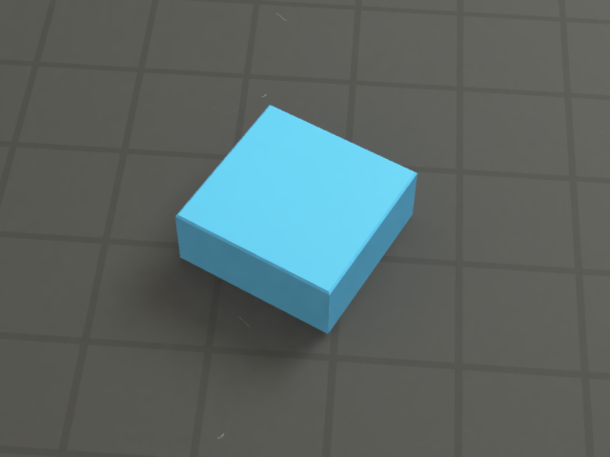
How far away does the box at pixel (296, 217) sit from the point where this was shot?
A: 280 mm
B: 465 mm
B
Give an estimate of the distance between pixel (167, 358) and the box at pixel (296, 217).
A: 127 mm
B: 37 mm
C: 68 mm
C
What distance separates pixel (285, 9) from the camera?
A: 567 mm
B: 330 mm
A
